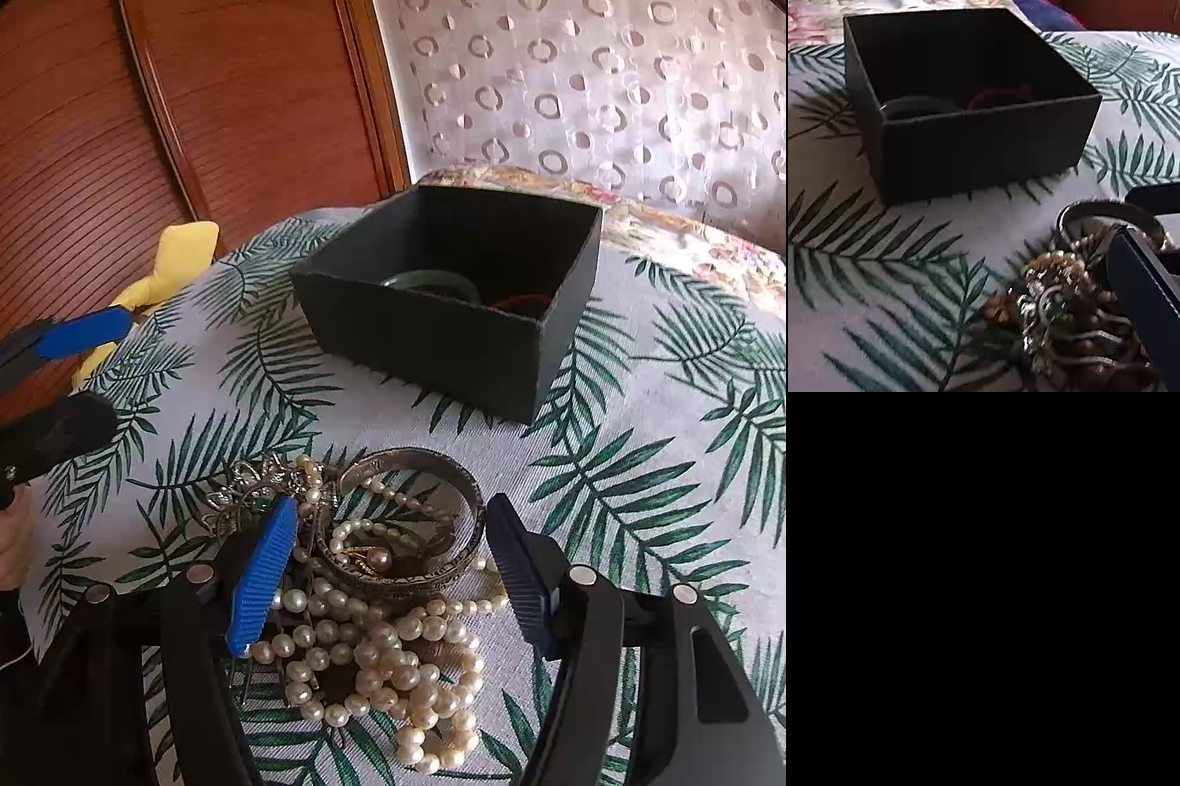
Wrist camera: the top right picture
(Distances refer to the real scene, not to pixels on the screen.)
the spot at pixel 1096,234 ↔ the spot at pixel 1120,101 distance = 15.8 cm
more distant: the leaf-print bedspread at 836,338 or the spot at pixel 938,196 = the spot at pixel 938,196
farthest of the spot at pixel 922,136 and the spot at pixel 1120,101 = the spot at pixel 1120,101
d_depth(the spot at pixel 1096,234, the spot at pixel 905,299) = 4.6 cm
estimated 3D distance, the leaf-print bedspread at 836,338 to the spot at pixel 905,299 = 3.6 cm
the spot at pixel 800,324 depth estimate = 16.8 cm
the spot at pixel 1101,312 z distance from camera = 18.0 cm
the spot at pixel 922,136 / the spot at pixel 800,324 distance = 10.3 cm
